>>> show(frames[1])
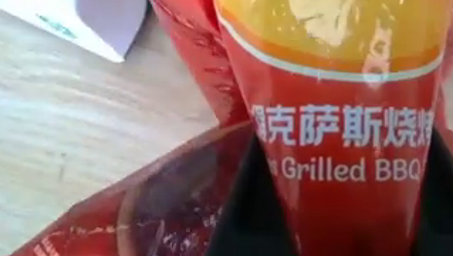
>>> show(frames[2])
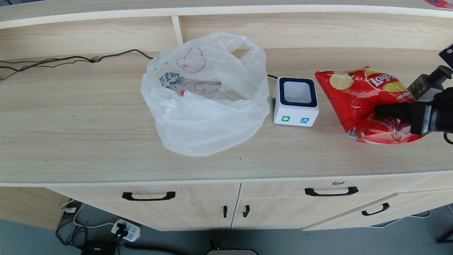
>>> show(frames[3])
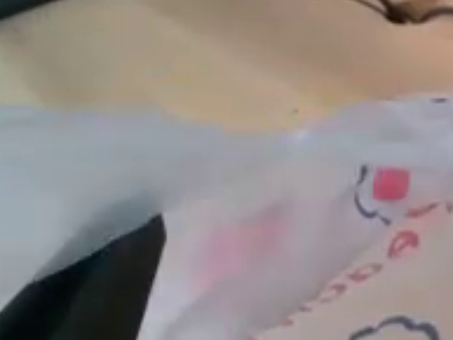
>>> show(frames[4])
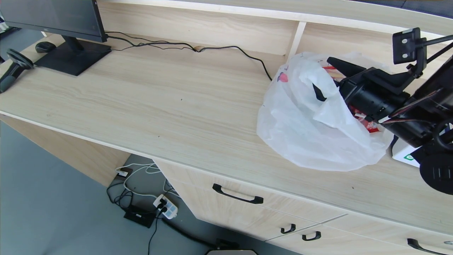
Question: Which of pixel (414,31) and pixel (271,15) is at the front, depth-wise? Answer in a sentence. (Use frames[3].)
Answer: In the depth comparison of pixel (414,31) and pixel (271,15), the closer one is pixel (414,31).

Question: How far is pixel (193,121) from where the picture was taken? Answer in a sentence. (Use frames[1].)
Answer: By my estimate, pixel (193,121) is 20.6 cm from the camera.

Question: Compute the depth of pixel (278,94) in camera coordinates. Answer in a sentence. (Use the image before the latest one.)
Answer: The range from the camera to pixel (278,94) is 50.7 cm.

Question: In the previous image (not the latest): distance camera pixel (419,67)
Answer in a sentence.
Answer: Measured from the camera, pixel (419,67) is 49.3 cm away.

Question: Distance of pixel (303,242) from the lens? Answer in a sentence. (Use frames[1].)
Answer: From where the picture was taken, pixel (303,242) is about 7.5 cm away.

